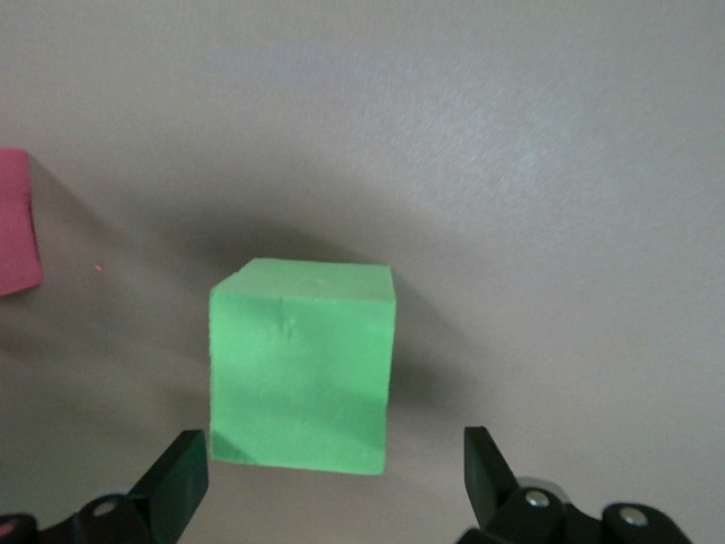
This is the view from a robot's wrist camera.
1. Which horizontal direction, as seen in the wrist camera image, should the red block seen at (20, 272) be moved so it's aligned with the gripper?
right
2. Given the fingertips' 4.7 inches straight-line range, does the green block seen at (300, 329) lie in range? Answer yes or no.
yes
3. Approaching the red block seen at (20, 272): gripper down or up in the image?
up
